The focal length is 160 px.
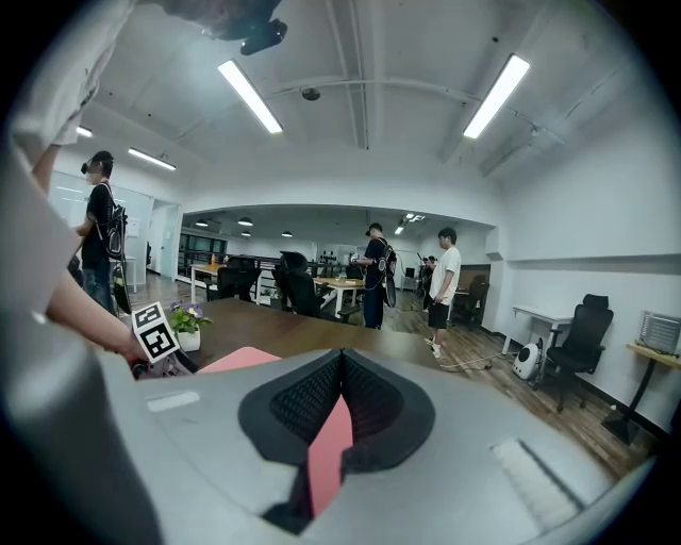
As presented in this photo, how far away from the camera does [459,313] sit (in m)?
3.279

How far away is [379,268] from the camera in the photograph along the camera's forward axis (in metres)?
2.082

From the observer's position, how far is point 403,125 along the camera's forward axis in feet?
6.346

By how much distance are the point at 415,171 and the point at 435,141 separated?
667mm

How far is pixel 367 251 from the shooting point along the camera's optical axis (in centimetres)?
216.7

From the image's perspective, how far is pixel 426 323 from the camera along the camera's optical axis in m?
3.000

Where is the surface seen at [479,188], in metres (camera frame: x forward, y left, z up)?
(2.227, -2.493, 1.491)

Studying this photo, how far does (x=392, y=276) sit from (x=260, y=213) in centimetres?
447.1

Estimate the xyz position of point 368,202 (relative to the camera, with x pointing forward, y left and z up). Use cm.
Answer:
(261.4, -43.7, 115.8)

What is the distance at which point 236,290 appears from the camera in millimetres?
1687

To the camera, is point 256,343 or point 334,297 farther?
point 334,297

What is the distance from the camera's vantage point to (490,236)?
2394 mm

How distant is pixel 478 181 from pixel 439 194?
0.892 m

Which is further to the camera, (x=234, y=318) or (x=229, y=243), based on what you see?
(x=229, y=243)

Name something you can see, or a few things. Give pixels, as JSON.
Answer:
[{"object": "pink mat", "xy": [326, 457]}]

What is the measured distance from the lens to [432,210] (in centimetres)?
244.0

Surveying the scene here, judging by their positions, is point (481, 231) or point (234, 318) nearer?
point (234, 318)

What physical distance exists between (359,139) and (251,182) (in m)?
2.371
